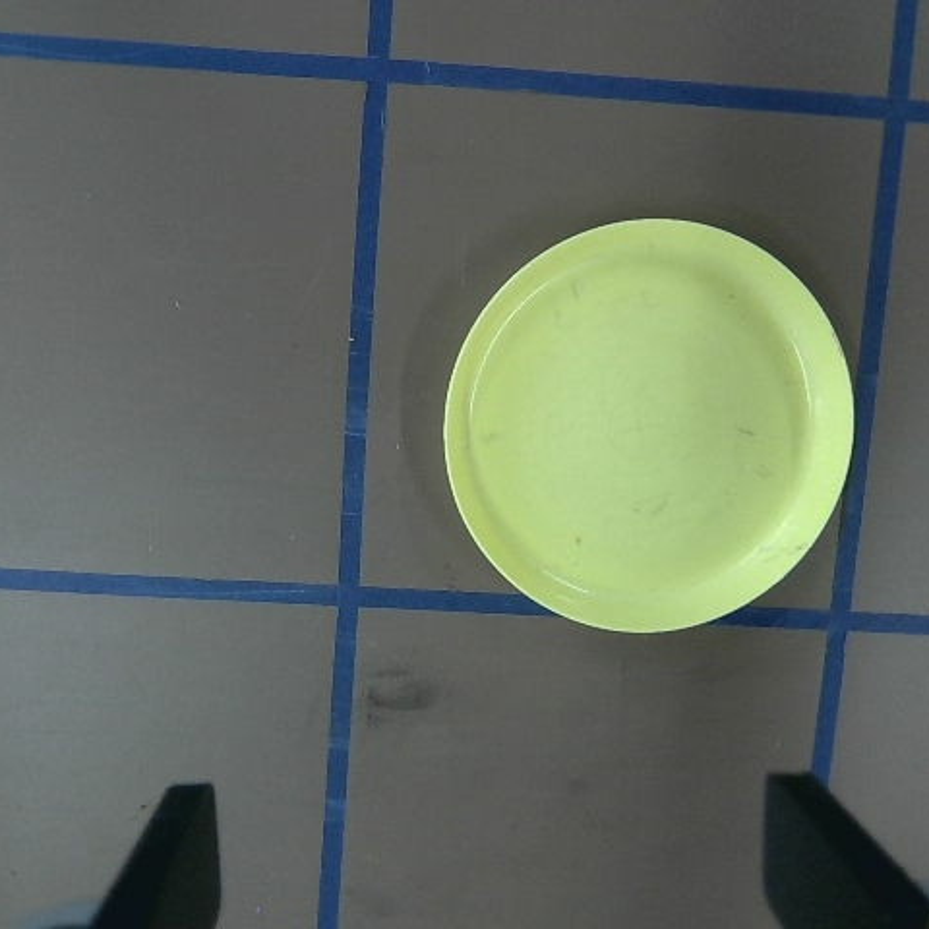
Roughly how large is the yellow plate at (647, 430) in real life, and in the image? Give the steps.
True size ≈ 18.6 cm
Edges: (649, 219), (649, 629)
Size in the image = 629 − 219 = 410 px
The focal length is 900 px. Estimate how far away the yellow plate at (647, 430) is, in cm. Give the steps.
Depth = focal length × true size ÷ size in the image = 900 × 18.6 ÷ 410 = 40.8 cm
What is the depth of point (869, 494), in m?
0.427
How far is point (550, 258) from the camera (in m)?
0.397
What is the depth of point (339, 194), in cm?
40.2
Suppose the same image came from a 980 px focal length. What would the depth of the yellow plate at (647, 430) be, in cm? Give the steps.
Depth = focal length × true size ÷ size in the image = 980 × 18.6 ÷ 410 = 44.5 cm
